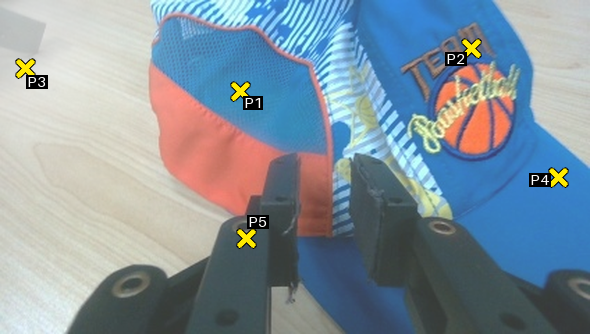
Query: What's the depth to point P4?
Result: approx. 4.2 inches
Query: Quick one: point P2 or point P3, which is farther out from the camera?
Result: point P3
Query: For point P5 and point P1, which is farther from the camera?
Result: point P1
